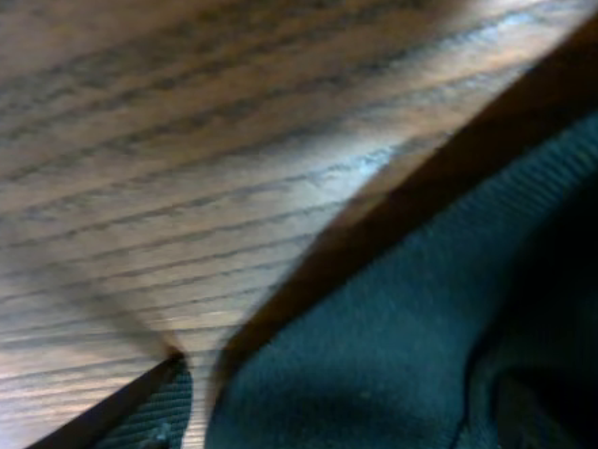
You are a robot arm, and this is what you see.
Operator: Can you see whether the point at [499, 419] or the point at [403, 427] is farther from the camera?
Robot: the point at [403, 427]
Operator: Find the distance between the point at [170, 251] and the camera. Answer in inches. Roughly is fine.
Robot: 3 inches
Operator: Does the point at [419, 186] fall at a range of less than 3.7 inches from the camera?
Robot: yes
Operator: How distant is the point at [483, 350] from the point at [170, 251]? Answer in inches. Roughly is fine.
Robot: 2 inches
